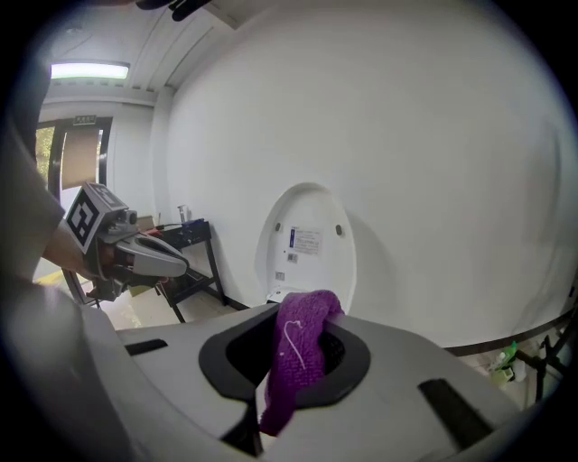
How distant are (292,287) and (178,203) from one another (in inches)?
59.99

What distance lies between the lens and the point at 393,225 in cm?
48.5

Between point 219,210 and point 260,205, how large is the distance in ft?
1.272

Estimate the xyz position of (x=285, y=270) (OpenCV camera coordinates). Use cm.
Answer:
(-1.8, 17.7, 60.4)

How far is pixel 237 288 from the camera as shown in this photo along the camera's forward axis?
1.043m

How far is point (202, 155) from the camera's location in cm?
91.6

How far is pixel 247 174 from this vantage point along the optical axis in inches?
29.71

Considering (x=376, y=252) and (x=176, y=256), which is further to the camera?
(x=376, y=252)

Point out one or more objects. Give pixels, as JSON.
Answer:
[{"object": "cloth", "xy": [297, 353]}]

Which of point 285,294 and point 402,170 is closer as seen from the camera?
point 402,170

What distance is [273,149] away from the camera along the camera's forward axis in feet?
2.124

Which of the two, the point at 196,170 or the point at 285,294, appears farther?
the point at 196,170

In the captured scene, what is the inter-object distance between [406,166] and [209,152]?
1219 millimetres

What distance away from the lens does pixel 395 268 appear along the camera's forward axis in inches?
19.98

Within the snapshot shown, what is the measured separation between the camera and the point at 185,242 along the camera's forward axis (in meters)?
0.870

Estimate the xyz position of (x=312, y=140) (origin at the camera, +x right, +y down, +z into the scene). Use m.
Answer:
(0.106, -0.420, 0.554)

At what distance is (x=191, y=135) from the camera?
3.134ft

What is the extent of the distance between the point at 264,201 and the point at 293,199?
22.5 cm
